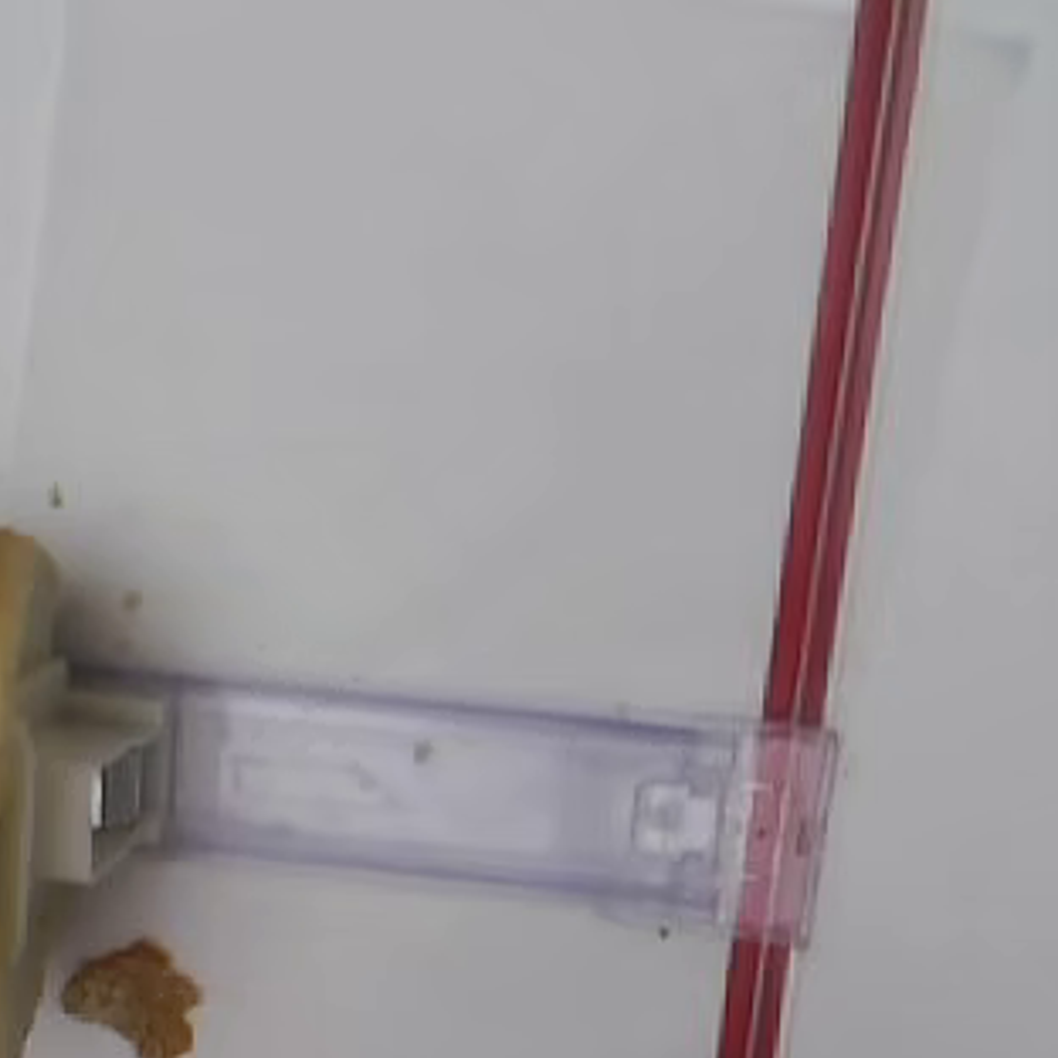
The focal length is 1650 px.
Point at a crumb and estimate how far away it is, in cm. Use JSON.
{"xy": [130, 991], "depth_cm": 31.2}
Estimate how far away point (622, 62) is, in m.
0.27
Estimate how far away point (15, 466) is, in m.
0.29
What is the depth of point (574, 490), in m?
0.28
